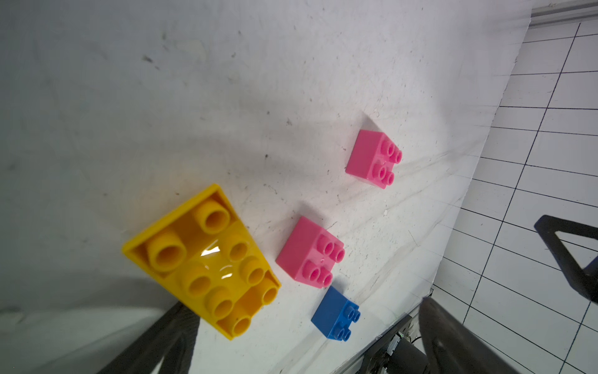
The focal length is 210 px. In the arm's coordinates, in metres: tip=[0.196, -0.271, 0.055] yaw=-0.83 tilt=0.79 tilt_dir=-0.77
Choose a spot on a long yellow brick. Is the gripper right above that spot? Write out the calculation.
Long yellow brick: at (204, 262)
Where the gripper would land: (284, 283)
Gap right in the picture ≈ -0.032 m
Gap up in the picture ≈ 0.033 m
Picture right, in the arm's axes = (cos(yaw), sin(yaw)) = (cos(-0.83), sin(-0.83)) = (0.675, -0.738)
Picture up, in the arm's axes = (-sin(yaw), cos(yaw)) = (0.738, 0.675)
Move = gap right × picture right + gap up × picture up = -0.032 × (0.675, -0.738) + 0.033 × (0.738, 0.675) = (0.003, 0.046) m
New position = tip + move = (0.196, -0.271) + (0.003, 0.046) = (0.199, -0.225) m
Length of the move = √(0.003² + 0.046²) = 0.046 m
Lined up (within 0.02 m)? 0.046 ≥ 0.02, so no
